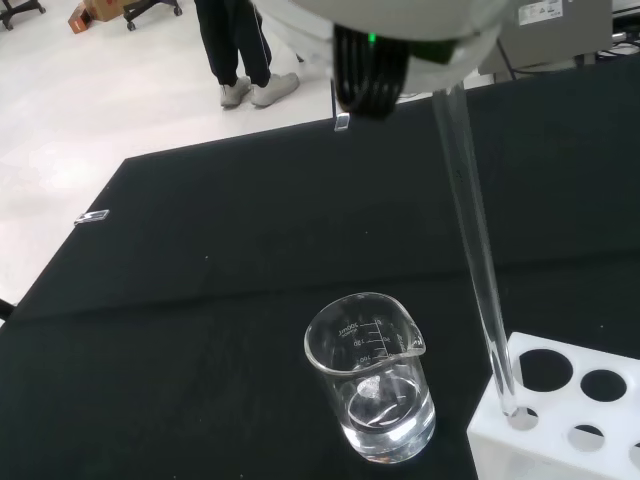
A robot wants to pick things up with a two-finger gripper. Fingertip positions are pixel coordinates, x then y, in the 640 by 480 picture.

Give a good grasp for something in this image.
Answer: [[303, 386], [435, 338]]

